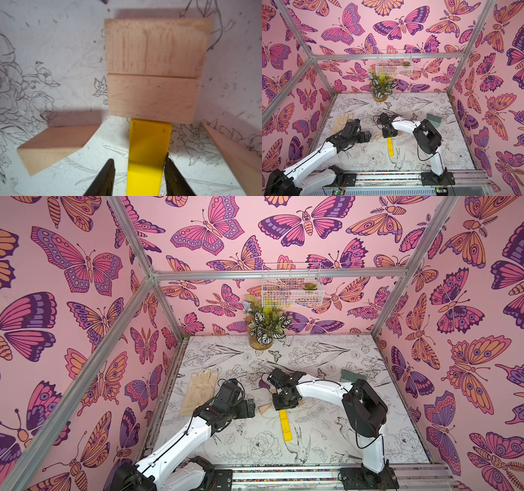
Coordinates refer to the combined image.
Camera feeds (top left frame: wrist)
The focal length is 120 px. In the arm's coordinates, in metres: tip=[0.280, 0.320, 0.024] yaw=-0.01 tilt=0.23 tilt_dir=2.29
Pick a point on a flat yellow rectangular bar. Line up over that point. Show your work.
Flat yellow rectangular bar: pixel (147, 150)
Where the gripper would land: (139, 165)
Error right in the image ≈ 0.007 m
Error up in the image ≈ 0.016 m
Image right, in the arm's axes = (cos(yaw), sin(yaw)) = (cos(-0.01), sin(-0.01)) = (1.000, -0.010)
Image up, in the arm's axes = (-sin(yaw), cos(yaw)) = (0.010, 1.000)
Move = error right × image right + error up × image up = 0.007 × (1.000, -0.010) + 0.016 × (0.010, 1.000) = (0.007, 0.016) m
Goal = tip + move = (0.280, 0.320) + (0.007, 0.016) = (0.287, 0.336) m
Length of the move = √(0.007² + 0.016²) = 0.017 m
Lined up before the move (within 0.02 m)? 0.017 < 0.02, so yes
